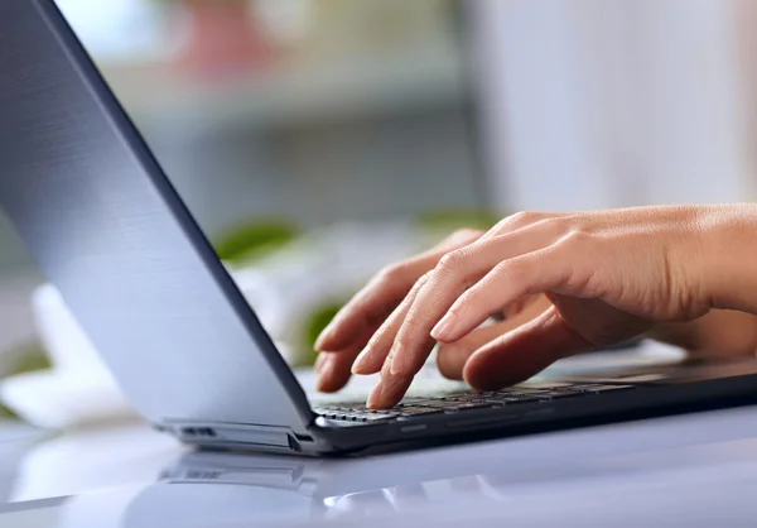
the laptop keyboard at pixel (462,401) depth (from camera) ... 579 millimeters
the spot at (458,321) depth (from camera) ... 571 millimeters
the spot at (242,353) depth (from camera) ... 540 millimeters
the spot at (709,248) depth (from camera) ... 615 millimeters
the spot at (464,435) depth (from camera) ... 551 millimeters
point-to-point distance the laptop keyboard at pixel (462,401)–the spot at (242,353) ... 85 millimeters
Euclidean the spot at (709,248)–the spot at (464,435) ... 129 millimeters
